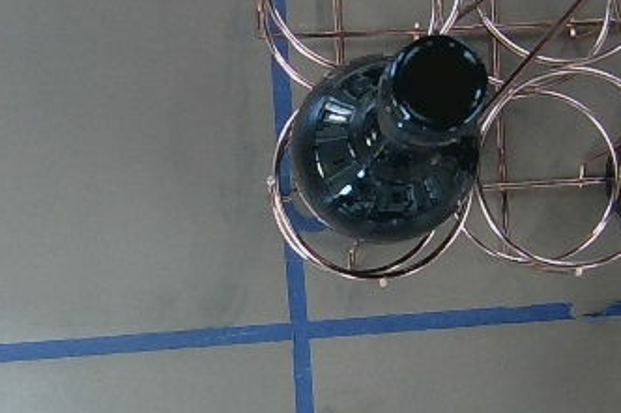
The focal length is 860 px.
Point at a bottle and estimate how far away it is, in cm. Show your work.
Pixel: (395, 163)
Edges: (296, 123), (478, 148)
Span in pixels = √((478 − 296)² + (148 − 123)²) = 184 px
Physical span ≈ 6.9 cm
Depth = focal length × physical span ÷ span in pixels = 860 × 6.9 ÷ 184 = 32.2 cm
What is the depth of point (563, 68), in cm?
44.2
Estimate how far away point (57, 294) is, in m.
0.474
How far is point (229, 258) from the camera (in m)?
0.477
